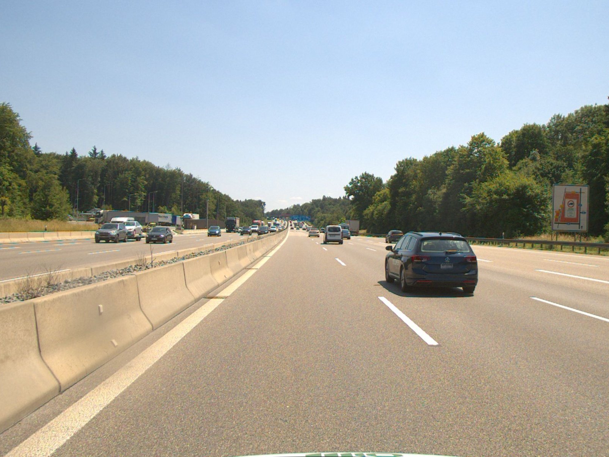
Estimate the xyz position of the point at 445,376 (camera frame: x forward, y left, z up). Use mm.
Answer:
(6453, -1492, -1490)

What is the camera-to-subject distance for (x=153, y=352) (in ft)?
25.2

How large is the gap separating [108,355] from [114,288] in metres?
1.24

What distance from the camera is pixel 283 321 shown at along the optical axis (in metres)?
10.3

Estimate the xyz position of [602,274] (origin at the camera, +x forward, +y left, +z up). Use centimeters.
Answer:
(2123, -1042, -153)

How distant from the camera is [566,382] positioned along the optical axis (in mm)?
6226

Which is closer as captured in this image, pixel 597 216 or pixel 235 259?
pixel 235 259

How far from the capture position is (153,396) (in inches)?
227

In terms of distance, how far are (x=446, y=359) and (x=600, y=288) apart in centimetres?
1102

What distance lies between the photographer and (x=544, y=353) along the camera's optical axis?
769 cm

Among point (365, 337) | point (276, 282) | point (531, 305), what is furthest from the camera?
point (276, 282)

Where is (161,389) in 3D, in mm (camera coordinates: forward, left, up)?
(5907, 1364, -1463)

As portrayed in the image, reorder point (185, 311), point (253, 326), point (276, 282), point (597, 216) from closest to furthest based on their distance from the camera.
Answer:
point (253, 326), point (185, 311), point (276, 282), point (597, 216)

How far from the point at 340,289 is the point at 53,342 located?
1042cm

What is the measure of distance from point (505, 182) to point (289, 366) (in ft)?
237

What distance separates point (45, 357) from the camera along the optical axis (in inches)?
226

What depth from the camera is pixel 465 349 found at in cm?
795

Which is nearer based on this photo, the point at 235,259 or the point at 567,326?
the point at 567,326

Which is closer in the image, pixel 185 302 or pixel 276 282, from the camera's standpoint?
pixel 185 302

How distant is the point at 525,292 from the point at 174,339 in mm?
9735

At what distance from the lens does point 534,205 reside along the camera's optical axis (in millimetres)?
74620

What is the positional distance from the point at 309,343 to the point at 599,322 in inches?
207

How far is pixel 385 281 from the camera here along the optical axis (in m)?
18.3
